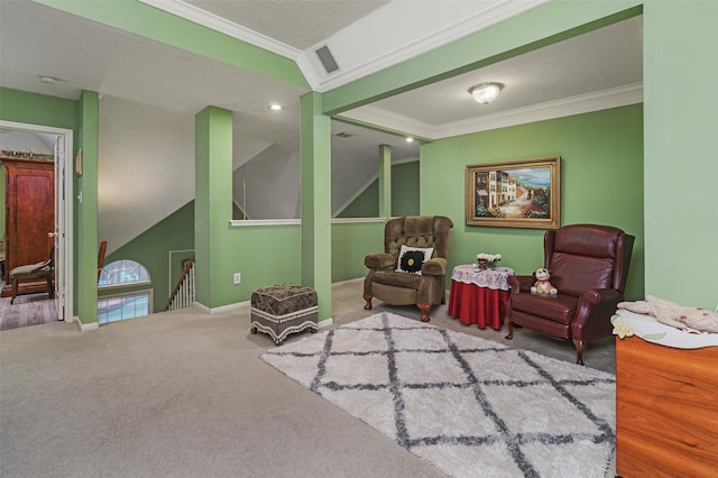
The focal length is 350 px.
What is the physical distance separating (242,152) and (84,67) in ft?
9.31

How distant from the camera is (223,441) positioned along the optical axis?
176 cm

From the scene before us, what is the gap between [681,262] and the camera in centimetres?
152

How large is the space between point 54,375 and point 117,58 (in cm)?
235

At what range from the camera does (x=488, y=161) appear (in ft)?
15.3

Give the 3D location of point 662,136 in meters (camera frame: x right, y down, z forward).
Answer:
(1.34, -0.45, 1.57)

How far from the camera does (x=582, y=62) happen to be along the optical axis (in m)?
2.95

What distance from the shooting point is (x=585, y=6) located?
1.85m

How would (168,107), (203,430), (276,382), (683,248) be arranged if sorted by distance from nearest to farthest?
(683,248)
(203,430)
(276,382)
(168,107)

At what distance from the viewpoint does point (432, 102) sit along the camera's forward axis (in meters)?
4.06

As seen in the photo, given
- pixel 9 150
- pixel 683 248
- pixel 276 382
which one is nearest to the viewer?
pixel 683 248

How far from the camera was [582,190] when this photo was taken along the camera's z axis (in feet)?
13.0

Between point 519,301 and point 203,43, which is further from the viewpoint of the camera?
point 519,301

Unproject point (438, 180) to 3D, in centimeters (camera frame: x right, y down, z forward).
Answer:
(118, -88, 527)

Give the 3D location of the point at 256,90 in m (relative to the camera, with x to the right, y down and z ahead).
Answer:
(-0.98, -1.42, 3.39)

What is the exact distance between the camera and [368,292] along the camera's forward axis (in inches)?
166

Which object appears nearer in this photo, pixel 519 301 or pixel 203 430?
pixel 203 430

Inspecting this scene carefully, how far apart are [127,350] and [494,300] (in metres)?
3.31

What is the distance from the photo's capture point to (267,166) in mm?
7020

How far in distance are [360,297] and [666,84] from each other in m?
3.83

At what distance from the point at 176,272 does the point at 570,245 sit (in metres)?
7.60

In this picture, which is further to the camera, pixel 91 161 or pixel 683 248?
pixel 91 161

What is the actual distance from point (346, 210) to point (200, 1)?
6.34 m
